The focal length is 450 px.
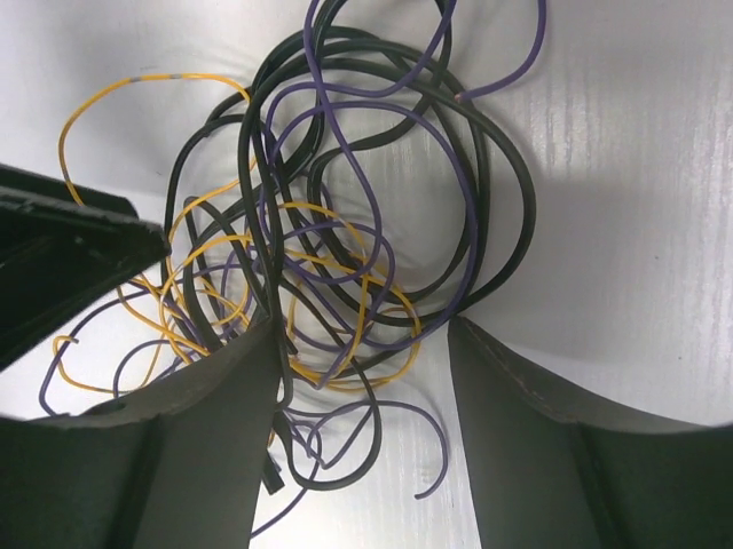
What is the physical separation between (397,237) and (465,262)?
26 millimetres

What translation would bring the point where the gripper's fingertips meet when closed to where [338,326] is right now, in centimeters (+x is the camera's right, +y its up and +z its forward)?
(-1.2, -0.4, 3.1)

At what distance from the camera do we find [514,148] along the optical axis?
0.133 metres

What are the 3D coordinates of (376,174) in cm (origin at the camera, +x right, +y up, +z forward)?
(0.2, 3.5, 16.0)

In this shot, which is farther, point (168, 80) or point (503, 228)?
point (168, 80)

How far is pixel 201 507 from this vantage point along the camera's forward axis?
7.7 cm

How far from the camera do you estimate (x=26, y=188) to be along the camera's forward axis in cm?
13.4

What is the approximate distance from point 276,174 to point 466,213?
7.1 centimetres

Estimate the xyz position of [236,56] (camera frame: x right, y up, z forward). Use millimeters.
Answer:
(-53, 85, 174)

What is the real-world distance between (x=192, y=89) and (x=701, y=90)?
17.9 cm

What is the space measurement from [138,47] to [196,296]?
11.3cm

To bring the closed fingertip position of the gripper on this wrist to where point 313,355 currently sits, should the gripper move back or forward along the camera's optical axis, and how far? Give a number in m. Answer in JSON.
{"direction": "forward", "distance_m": 0.047}

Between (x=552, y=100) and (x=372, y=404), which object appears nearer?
(x=552, y=100)

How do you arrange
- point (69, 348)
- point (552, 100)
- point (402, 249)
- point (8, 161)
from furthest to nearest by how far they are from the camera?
point (69, 348) > point (8, 161) > point (402, 249) > point (552, 100)

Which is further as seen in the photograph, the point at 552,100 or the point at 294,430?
the point at 294,430

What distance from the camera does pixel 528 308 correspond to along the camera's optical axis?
14.7cm

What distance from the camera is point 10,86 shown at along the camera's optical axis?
24.8cm

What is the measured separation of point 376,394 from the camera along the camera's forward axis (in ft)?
0.612

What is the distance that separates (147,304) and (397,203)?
159 millimetres

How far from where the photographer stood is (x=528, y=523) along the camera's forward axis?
0.253ft

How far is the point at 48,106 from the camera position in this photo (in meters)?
0.237

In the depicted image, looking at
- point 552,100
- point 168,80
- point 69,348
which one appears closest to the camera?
point 552,100

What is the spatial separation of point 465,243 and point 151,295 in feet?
0.567

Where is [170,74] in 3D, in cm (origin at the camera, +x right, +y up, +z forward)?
(-8.7, 8.5, 19.2)

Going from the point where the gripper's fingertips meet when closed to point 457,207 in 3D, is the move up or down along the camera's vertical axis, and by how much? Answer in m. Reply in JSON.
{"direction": "up", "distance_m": 0.040}

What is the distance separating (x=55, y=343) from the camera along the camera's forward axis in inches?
11.81

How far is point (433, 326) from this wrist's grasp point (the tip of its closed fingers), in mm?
24
